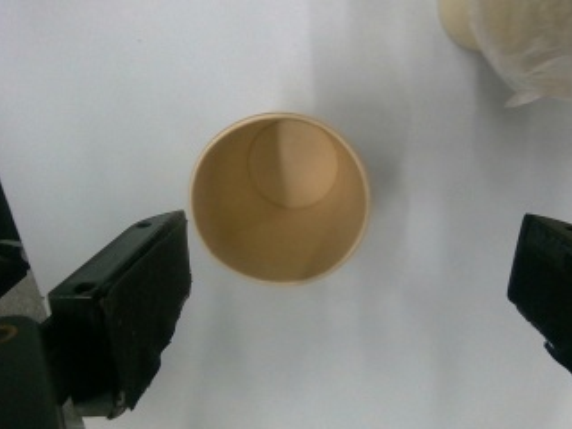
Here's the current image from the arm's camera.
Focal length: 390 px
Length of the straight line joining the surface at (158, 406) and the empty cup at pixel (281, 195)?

~20.1cm

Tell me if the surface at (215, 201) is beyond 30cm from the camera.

no

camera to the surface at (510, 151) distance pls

~21.4cm

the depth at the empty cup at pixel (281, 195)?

~23.6cm

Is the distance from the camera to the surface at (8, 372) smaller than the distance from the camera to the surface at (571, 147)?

yes

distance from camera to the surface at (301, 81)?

~21.5cm

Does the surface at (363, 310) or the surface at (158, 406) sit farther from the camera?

the surface at (158, 406)

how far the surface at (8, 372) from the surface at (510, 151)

~23.8cm

